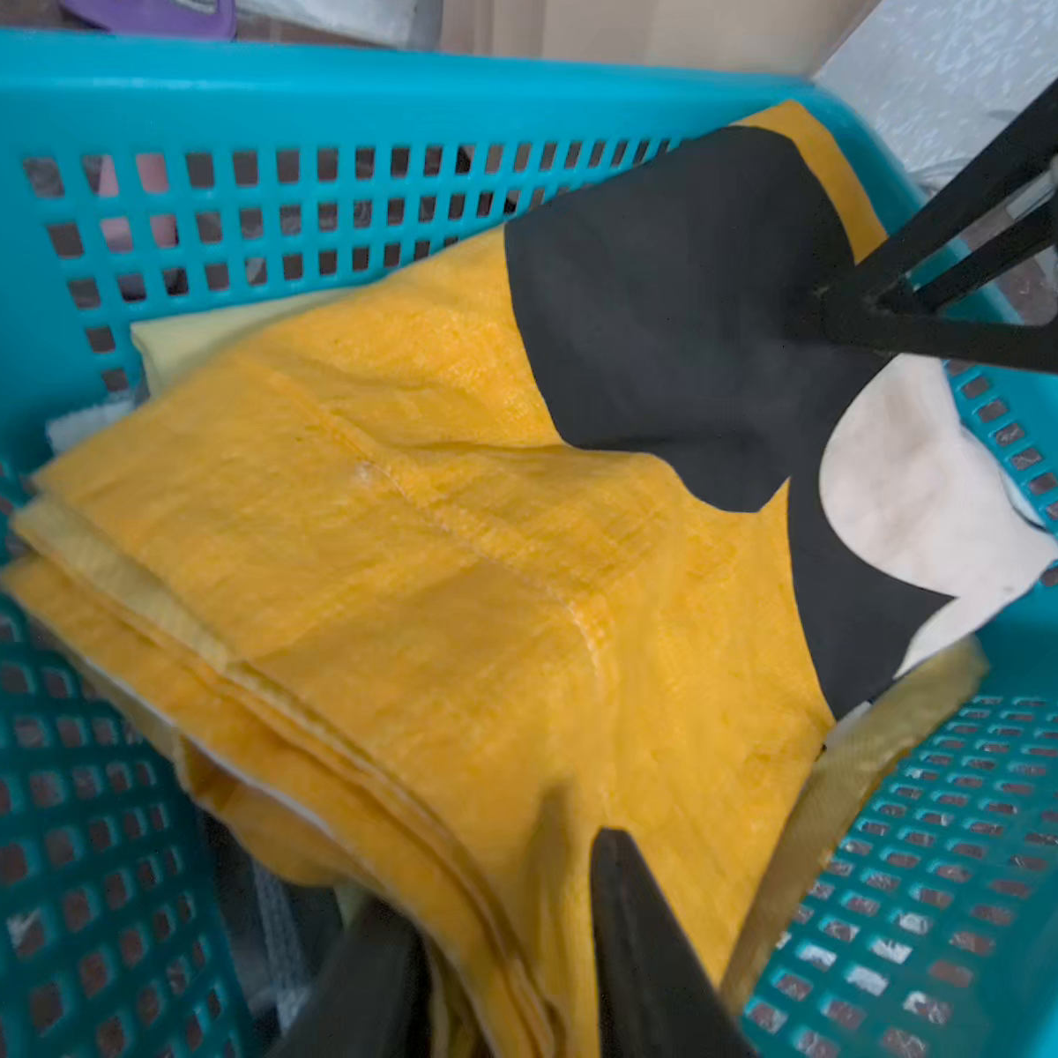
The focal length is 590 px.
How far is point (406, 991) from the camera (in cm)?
6.6
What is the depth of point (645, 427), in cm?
18.8
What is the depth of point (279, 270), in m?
0.168
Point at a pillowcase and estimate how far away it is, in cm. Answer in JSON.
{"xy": [404, 548], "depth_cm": 12.3}
